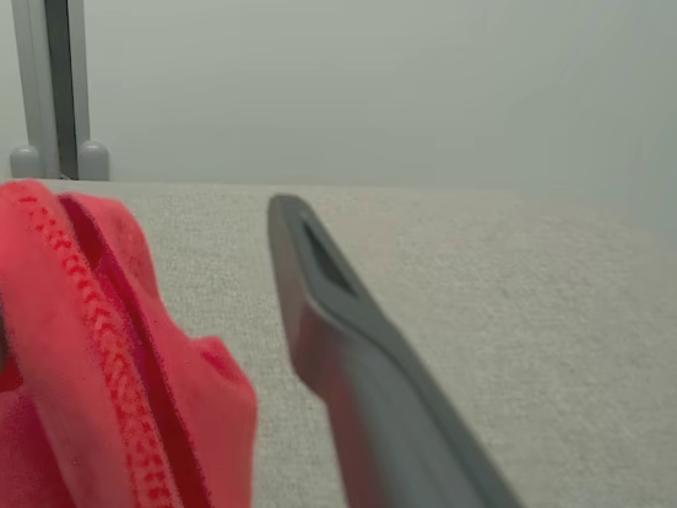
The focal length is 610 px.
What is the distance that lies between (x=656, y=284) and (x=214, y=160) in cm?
49.4

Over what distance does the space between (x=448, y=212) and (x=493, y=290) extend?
0.290 feet

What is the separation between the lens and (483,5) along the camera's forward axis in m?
0.705

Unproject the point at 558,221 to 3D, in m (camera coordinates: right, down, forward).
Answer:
(0.134, -0.023, 0.434)

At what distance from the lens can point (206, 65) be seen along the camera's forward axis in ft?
2.195

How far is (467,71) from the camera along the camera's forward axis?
74.7cm

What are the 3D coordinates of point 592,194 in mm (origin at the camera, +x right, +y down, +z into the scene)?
(314, -81, 880)

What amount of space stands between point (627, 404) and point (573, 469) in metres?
0.051

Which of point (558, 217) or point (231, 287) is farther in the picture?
point (558, 217)

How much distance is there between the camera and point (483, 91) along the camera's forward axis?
766 millimetres

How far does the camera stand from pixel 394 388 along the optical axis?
0.077 metres

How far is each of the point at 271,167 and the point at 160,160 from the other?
14.2 cm

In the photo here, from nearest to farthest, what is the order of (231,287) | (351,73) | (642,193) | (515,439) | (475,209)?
(515,439) < (231,287) < (475,209) < (351,73) < (642,193)

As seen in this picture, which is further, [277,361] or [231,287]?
[231,287]

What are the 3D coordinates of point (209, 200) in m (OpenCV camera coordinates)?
(-0.082, -0.034, 0.388)

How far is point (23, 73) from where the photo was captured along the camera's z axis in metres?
0.612

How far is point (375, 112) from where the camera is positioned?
2.462 ft

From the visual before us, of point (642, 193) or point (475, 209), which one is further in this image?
point (642, 193)

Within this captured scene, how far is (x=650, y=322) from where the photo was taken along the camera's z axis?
0.347 m

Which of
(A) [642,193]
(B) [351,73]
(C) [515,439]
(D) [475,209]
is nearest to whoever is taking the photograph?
(C) [515,439]

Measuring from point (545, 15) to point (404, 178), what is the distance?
23.9 centimetres

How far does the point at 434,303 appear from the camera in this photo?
1.068 ft

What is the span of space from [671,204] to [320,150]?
46.9cm
